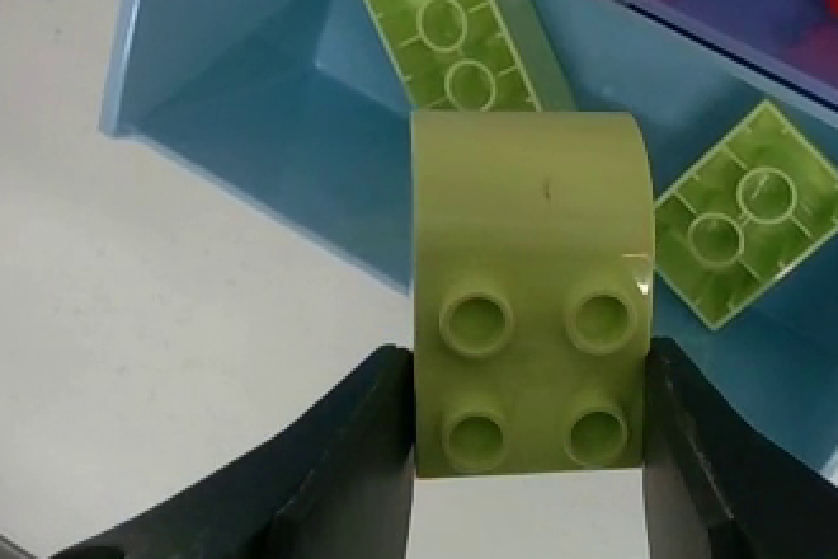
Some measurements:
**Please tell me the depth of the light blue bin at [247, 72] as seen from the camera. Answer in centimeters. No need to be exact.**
About 25 centimeters

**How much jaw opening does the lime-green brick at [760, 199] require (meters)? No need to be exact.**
About 0.03 meters

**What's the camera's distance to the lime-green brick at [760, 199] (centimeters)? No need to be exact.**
About 22 centimeters

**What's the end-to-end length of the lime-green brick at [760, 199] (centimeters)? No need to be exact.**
About 5 centimeters

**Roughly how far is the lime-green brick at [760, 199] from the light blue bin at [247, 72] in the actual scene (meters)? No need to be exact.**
About 0.13 meters

